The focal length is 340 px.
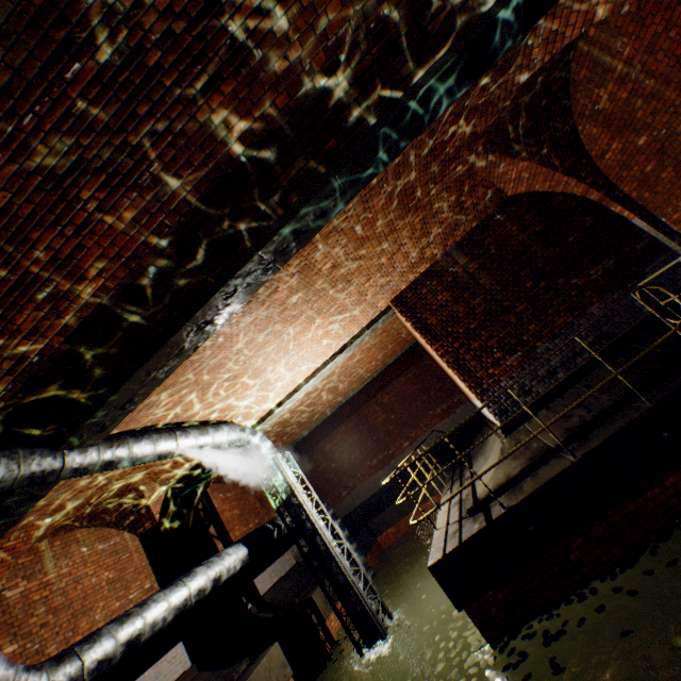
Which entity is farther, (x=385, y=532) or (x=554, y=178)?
(x=385, y=532)

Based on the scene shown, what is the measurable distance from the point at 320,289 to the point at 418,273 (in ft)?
9.61

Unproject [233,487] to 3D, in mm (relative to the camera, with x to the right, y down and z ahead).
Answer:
(-4264, 5877, 13578)

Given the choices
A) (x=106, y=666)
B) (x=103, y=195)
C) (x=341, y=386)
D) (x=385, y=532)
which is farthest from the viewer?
(x=385, y=532)

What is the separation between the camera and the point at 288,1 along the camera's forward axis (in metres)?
2.71

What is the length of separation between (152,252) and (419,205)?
4.84 metres

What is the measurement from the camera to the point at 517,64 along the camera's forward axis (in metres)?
4.79

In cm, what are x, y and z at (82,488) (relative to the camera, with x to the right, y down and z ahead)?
(-515, 296, 679)

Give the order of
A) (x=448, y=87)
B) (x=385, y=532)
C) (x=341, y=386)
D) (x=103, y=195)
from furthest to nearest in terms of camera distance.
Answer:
1. (x=385, y=532)
2. (x=341, y=386)
3. (x=448, y=87)
4. (x=103, y=195)

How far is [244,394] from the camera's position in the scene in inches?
319

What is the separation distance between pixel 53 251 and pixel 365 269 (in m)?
5.14

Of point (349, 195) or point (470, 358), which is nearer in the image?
point (349, 195)

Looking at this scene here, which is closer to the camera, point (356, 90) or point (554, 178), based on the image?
point (356, 90)

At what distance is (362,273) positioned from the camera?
7.16 m

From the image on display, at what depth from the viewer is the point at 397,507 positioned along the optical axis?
14906 mm

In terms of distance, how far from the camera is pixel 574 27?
4.37 m

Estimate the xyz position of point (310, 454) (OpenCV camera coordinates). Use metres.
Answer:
(-1.69, 6.39, 19.03)

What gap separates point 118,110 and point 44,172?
0.76 m

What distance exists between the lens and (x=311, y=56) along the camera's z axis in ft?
10.1

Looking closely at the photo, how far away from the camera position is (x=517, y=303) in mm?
7543

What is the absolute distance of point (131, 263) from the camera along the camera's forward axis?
3529mm

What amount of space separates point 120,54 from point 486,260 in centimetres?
741

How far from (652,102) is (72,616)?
562 inches
